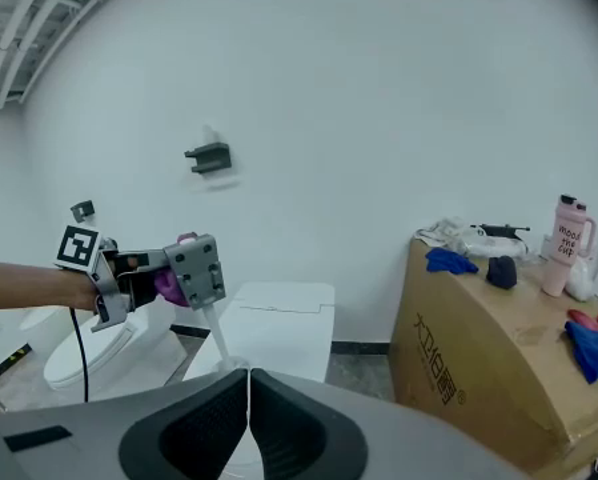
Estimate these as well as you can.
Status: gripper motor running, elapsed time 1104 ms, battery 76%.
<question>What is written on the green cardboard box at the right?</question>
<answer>The cardboard box is brown, not green, and it has Chinese characters printed on it.</answer>
<question>From this vantage point, how far off is the cloth seen at [169, 287] (inches)?</question>
<answer>10.6 inches</answer>
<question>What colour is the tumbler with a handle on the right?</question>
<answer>The tumbler is pink.</answer>
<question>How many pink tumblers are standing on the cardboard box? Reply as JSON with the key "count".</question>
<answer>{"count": 1}</answer>
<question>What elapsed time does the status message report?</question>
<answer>The reported elapsed time is 1104 ms.</answer>
